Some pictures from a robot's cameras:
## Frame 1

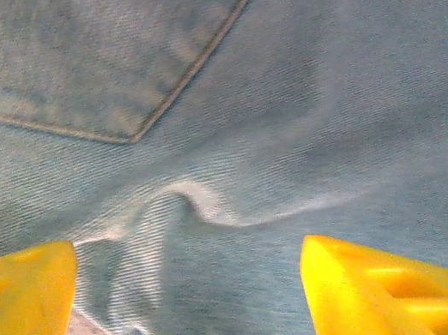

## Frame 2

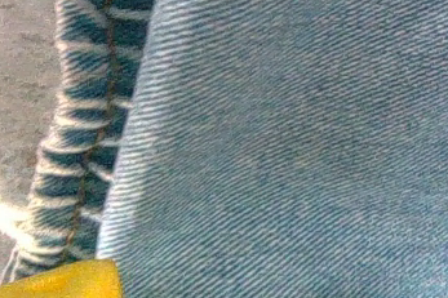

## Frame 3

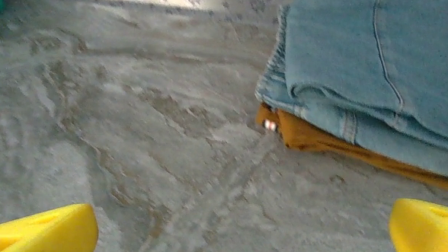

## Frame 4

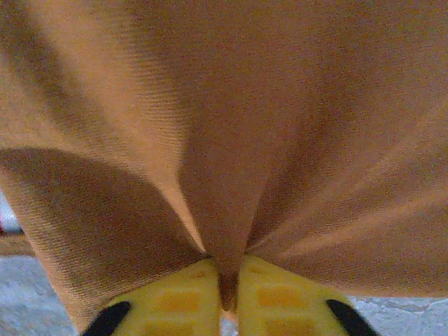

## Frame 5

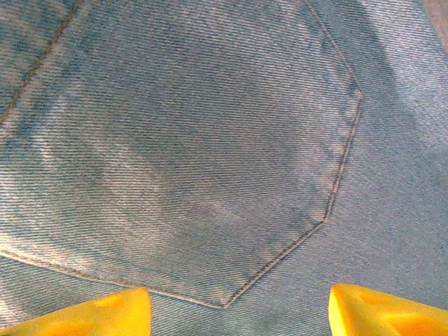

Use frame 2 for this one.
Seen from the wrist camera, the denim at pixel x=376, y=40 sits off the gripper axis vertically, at 34 mm up.
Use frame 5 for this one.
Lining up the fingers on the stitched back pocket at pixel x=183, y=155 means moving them 27 mm left and 20 mm up.
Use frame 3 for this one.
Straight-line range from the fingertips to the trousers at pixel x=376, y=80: 247 mm.
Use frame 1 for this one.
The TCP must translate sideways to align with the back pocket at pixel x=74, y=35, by 44 mm left.
